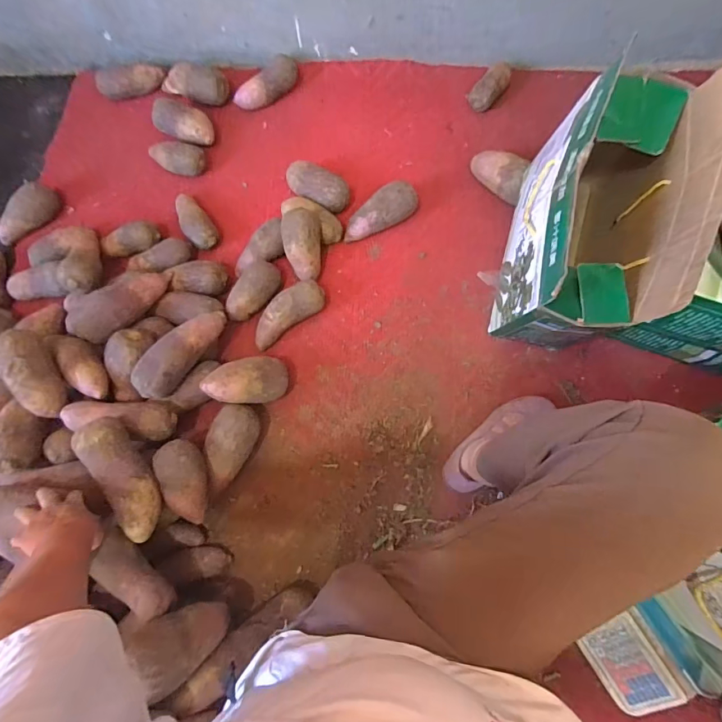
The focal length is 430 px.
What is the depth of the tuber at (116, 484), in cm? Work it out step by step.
Edges: (85, 424), (153, 533)
Real span ≈ 19.8 cm
Span in the image = √((153 − 85)² + (533 − 424)²) = 128 px
Depth = focal length × real span / span in the image = 430 × 19.8 / 128 = 66.5 cm
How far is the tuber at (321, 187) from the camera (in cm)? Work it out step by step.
Edges: (286, 170), (350, 201)
Real span ≈ 15.4 cm
Span in the image = √((350 − 286)² + (201 − 170)²) = 71 px
Depth = focal length × real span / span in the image = 430 × 15.4 / 71 = 93.3 cm
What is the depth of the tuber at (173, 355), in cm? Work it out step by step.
Edges: (215, 311), (142, 398)
Real span ≈ 20.5 cm
Span in the image = √((215 − 142)² + (398 − 311)²) = 114 px
Depth = focal length × real span / span in the image = 430 × 20.5 / 114 = 77.3 cm
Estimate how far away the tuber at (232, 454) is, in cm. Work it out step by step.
Edges: (254, 409), (211, 490)
Real span ≈ 16.4 cm
Span in the image = √((254 − 211)² + (490 − 409)²) = 92 px
Depth = focal length × real span / span in the image = 430 × 16.4 / 92 = 76.7 cm
